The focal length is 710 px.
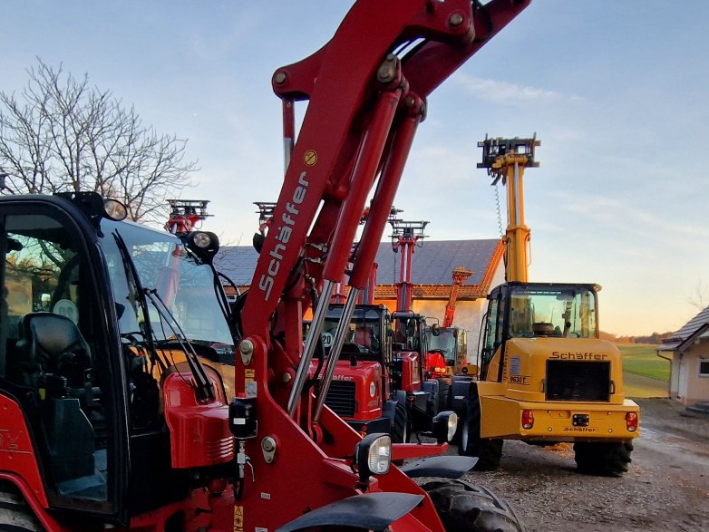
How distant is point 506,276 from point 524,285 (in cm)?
375

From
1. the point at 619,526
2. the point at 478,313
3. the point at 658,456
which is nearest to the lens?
the point at 619,526

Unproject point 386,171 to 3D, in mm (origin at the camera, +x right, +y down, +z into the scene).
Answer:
(165, -464, 3798)

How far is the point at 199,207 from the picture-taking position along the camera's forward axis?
1565 centimetres

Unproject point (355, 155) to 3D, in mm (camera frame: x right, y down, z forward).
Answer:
(6, -527, 3671)

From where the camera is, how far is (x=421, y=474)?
4.03 m

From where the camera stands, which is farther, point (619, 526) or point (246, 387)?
point (619, 526)

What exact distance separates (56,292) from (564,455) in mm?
10641

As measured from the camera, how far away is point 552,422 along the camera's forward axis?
10.00 meters

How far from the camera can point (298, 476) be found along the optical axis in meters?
3.30

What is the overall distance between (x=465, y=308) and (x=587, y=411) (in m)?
36.0

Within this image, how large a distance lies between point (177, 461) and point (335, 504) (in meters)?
0.95

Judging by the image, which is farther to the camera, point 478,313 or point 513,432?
point 478,313

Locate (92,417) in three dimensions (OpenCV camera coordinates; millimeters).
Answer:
(-1342, 784, 3588)

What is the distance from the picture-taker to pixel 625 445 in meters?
10.3

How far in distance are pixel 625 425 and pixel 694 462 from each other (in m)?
2.99

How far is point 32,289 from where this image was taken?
3784 mm

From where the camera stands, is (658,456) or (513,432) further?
(658,456)

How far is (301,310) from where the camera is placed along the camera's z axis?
3707 mm

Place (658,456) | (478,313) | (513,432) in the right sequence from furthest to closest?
(478,313), (658,456), (513,432)

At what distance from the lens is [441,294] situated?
43.0 meters

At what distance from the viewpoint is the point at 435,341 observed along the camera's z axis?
2206 cm

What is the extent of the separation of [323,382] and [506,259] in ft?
42.9
